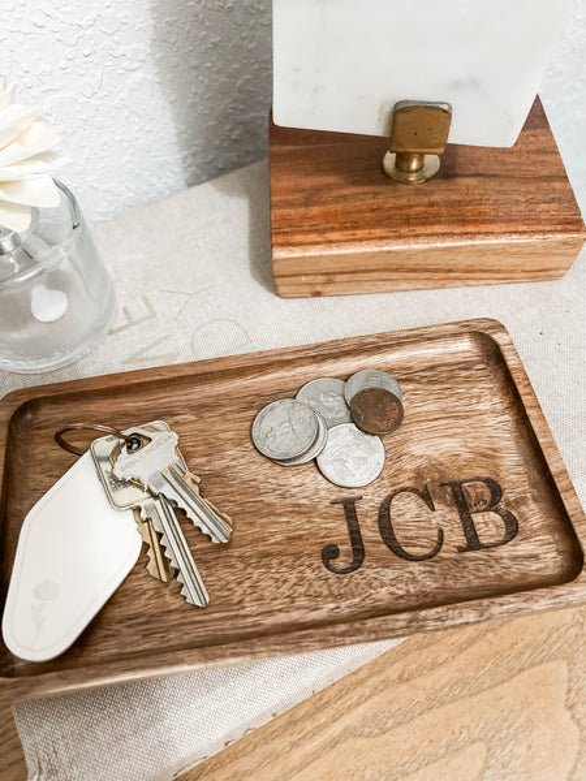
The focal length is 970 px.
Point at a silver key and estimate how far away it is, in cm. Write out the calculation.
Location: (169, 480)
Edges: (126, 432), (228, 539)
Size in pixels = sqrt((228 - 126)^2 + (539 - 432)^2) = 148 px
Physical size: about 5.1 cm
Distance = focal length * physical size / size in pixels = 970 * 5.1 / 148 = 33.4 cm
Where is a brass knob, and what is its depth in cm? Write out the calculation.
Location: (417, 141)
Edges: (403, 182), (430, 103)
Size in pixels = sqrt((430 - 403)^2 + (182 - 103)^2) = 83 px
Physical size: about 3.2 cm
Distance = focal length * physical size / size in pixels = 970 * 3.2 / 83 = 37.4 cm
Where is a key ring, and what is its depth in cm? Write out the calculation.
Location: (93, 427)
Edges: (55, 436), (139, 440)
Size in pixels = sqrt((139 - 55)^2 + (440 - 436)^2) = 84 px
Physical size: about 3.0 cm
Distance = focal length * physical size / size in pixels = 970 * 3.0 / 84 = 34.6 cm
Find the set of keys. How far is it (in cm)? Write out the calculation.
Location: (156, 500)
Edges: (125, 431), (209, 602)
Size in pixels = sqrt((209 - 125)^2 + (602 - 431)^2) = 191 px
Physical size: about 6.6 cm
Distance = focal length * physical size / size in pixels = 970 * 6.6 / 191 = 33.5 cm
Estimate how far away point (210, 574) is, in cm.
33.1
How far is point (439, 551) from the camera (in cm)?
33.2
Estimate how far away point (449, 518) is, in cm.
33.7
